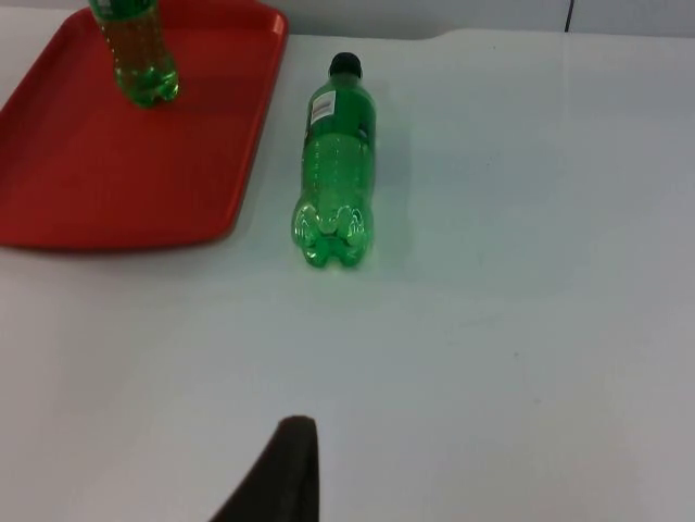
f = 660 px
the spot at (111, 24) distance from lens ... 59cm
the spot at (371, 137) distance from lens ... 55cm
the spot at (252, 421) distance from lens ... 43cm
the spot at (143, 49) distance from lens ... 61cm
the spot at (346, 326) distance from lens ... 47cm
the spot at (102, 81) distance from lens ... 69cm
